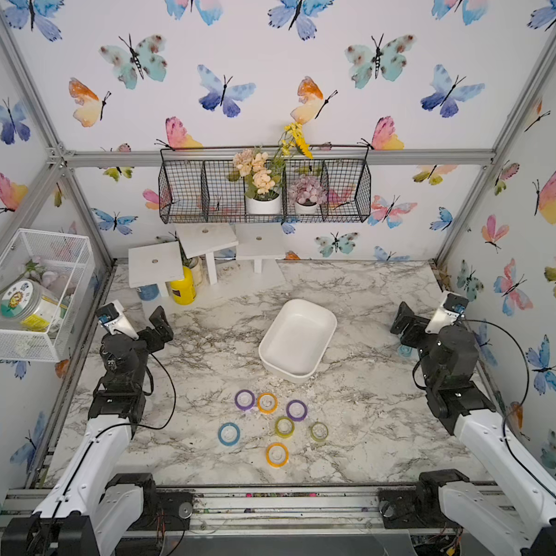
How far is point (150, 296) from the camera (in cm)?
109.3
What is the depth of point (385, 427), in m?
0.88
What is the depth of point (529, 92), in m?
0.82
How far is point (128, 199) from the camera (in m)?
1.07
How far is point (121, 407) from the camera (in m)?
0.60
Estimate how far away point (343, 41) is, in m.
0.77
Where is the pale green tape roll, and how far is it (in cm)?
(319, 430), 86.4 cm
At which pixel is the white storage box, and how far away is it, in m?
(296, 344), 1.024 m
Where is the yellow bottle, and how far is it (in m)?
(183, 292), 1.040 m
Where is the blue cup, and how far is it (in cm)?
(150, 292), 107.7 cm
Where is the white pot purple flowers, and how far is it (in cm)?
(307, 192), 88.9 cm
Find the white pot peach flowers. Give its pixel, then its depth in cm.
(261, 173), 82.2 cm
